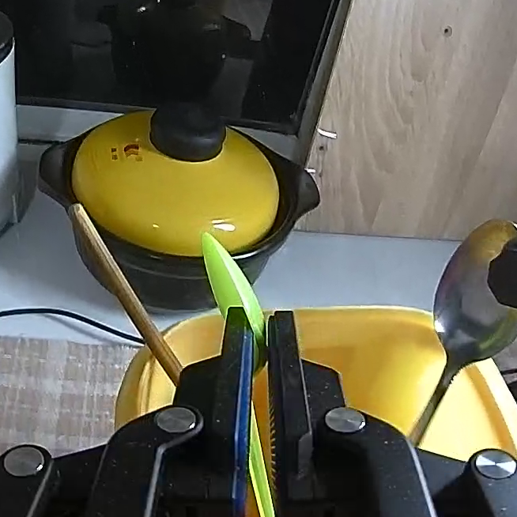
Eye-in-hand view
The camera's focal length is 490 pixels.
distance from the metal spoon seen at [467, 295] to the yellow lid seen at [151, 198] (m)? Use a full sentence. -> Measured point to point, the metal spoon seen at [467, 295] and the yellow lid seen at [151, 198] are 0.193 m apart.
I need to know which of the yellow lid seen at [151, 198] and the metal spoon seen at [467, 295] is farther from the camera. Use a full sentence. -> Given the yellow lid seen at [151, 198] and the metal spoon seen at [467, 295], the farther one from the lens is the yellow lid.
